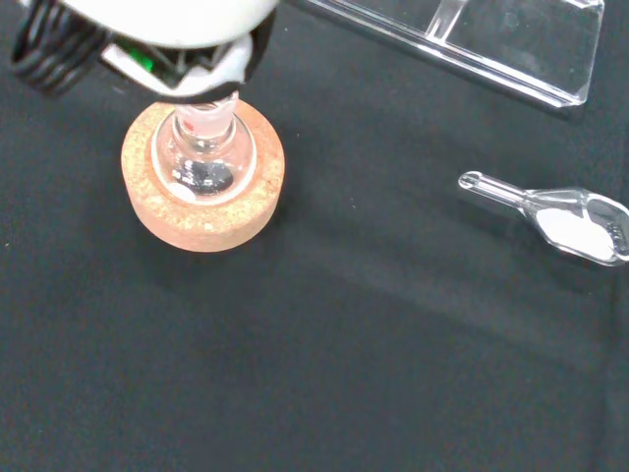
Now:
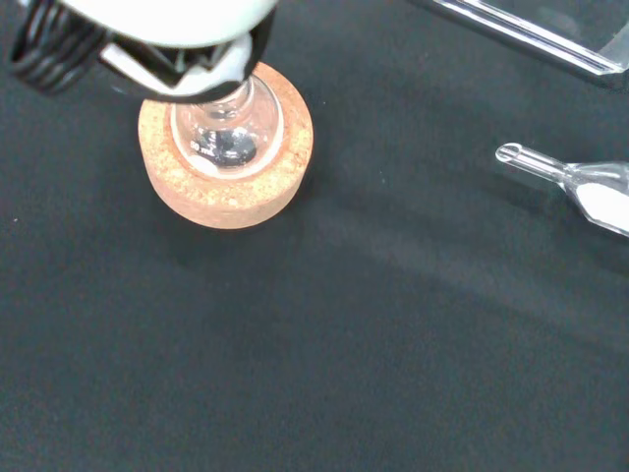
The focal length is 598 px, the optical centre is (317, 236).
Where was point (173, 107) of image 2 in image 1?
[154, 139]
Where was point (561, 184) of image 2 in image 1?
[521, 209]
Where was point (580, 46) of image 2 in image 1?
[540, 81]
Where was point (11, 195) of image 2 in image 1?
[2, 222]
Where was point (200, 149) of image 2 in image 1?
[181, 178]
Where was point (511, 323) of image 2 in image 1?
[476, 340]
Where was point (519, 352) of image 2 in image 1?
[484, 368]
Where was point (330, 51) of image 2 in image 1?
[304, 88]
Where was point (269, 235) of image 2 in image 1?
[245, 258]
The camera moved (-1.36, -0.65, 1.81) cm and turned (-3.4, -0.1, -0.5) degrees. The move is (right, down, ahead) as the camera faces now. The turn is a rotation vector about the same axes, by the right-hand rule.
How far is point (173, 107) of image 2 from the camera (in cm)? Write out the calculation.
Same point in image 1: (154, 139)
Lens distortion: small
Corrected for the turn = (154, 139) rotated by (3.4, 0.1, 0.5) degrees = (154, 101)
Shift in x = 154 - 173 = -19 px
Pixels from centre = 154 - 317 = -163 px
Depth = (focal length × move right - pixels from centre × move ahead) / shift = (598 × (-1.36) - (-163) × 1.81) / (-19) = (-813.28 - (-295.03)) / (-19) = -518.25 / (-19) = 27.3 cm
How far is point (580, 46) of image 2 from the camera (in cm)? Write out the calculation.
Same point in image 1: (540, 81)
Lens distortion: small
Corrected for the turn = (540, 81) rotated by (3.4, 0.1, 0.5) degrees = (547, 44)
Shift in x = 547 - 580 = -33 px
Pixels from centre = 547 - 317 = 230 px
Depth = (focal length × move right - pixels from centre × move ahead) / shift = (598 × (-1.36) - 230 × 1.81) / (-33) = (-813.28 - 416.3) / (-33) = -1229.58 / (-33) = 37.3 cm
